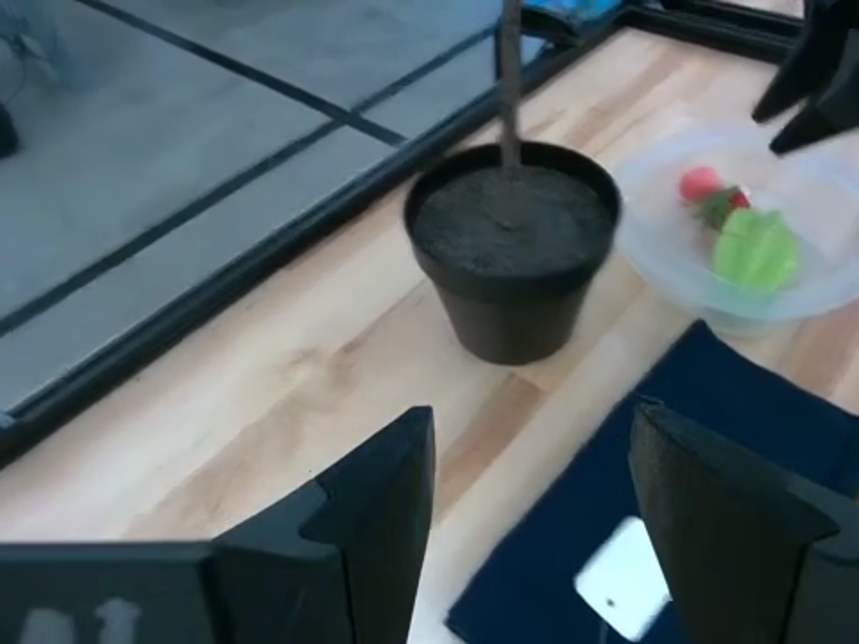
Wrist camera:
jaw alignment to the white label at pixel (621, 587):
Right: 0.058 m; down: 0.150 m
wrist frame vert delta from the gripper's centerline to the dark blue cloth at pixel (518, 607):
Down: 0.156 m
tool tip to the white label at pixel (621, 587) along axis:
0.116 m
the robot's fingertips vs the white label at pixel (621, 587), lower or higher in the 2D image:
Higher
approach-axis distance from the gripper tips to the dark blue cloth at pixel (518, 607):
0.109 m
